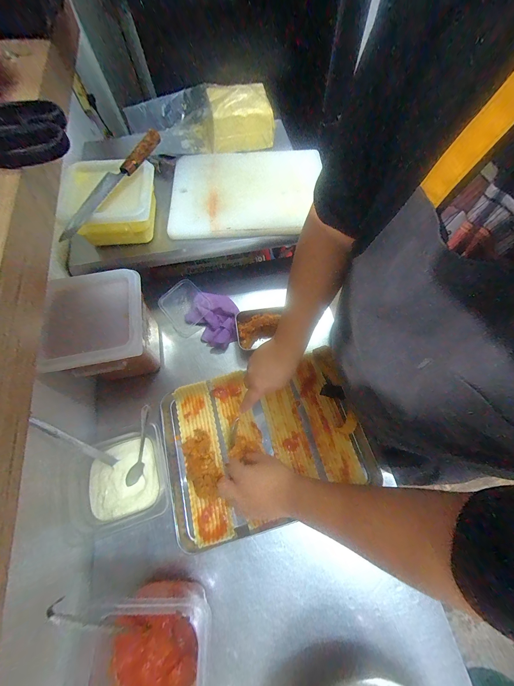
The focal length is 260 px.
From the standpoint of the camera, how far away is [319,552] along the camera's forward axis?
1.561 ft

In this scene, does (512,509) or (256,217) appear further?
(256,217)

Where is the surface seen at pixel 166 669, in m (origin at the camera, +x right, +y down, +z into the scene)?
(-0.135, 0.484, 0.381)

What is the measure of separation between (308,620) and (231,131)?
1.082 metres

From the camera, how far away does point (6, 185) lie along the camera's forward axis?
0.176 metres

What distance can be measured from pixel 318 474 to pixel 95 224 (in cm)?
67.1

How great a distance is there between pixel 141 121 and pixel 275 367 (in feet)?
2.793

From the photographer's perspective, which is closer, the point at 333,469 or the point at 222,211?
the point at 333,469

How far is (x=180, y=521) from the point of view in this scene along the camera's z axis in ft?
1.657

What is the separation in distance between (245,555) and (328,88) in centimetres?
116.0

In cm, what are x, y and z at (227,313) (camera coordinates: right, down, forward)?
(-7.5, -7.4, 64.6)

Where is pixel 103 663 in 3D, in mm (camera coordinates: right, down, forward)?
(-223, 467, 375)

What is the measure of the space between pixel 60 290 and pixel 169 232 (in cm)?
26.9

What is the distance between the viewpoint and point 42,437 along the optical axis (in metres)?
0.433

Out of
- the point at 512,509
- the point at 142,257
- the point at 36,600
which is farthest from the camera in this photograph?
the point at 142,257

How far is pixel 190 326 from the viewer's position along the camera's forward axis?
65.5 cm

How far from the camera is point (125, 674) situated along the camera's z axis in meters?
0.375

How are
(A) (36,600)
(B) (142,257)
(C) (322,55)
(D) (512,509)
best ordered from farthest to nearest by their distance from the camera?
(C) (322,55) > (B) (142,257) > (A) (36,600) > (D) (512,509)

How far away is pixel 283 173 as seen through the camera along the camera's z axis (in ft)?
2.235

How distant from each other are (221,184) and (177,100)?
297mm

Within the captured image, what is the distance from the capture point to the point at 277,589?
461mm

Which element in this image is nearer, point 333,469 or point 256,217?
point 333,469

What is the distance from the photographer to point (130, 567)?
47.4 cm
